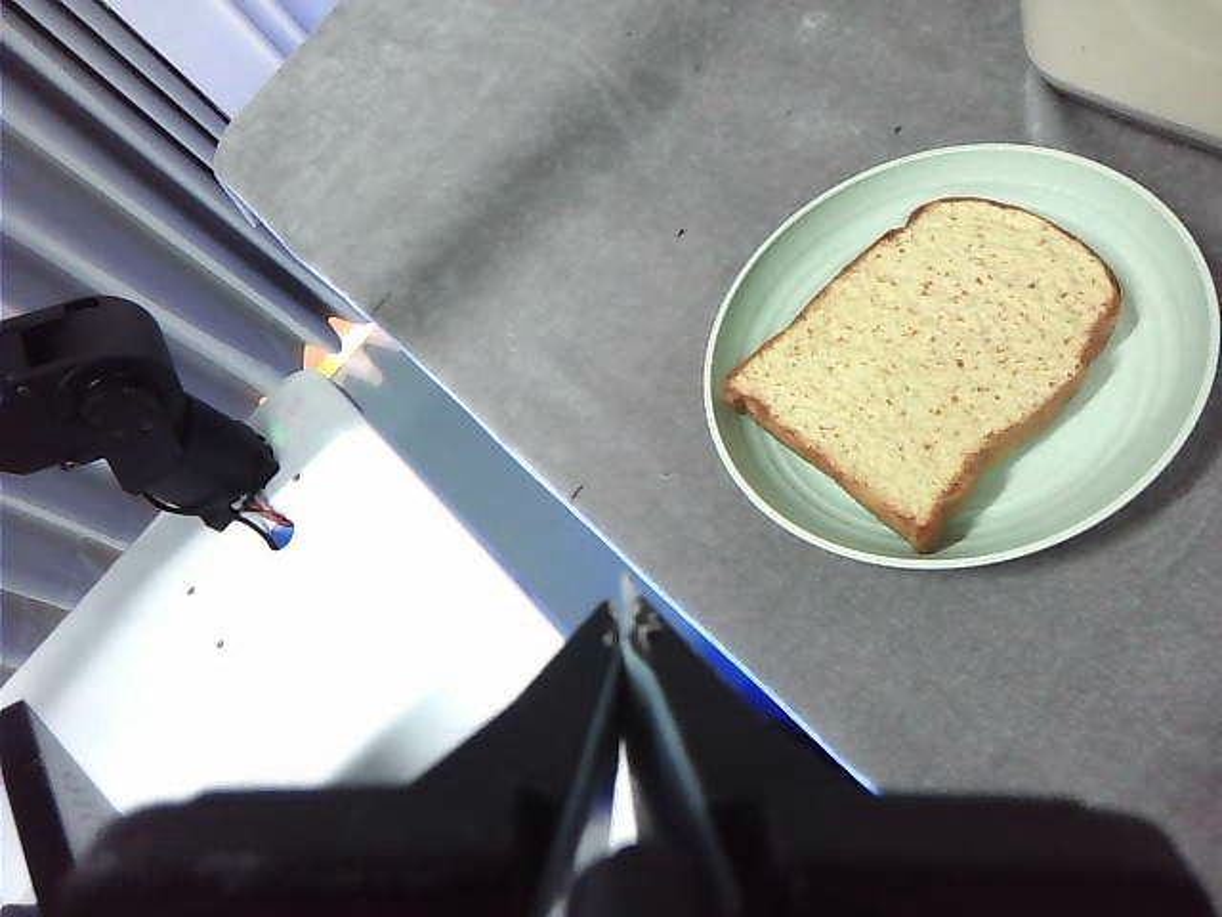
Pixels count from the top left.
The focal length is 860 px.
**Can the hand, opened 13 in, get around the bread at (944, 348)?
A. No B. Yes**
B.

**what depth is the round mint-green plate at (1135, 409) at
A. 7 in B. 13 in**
B.

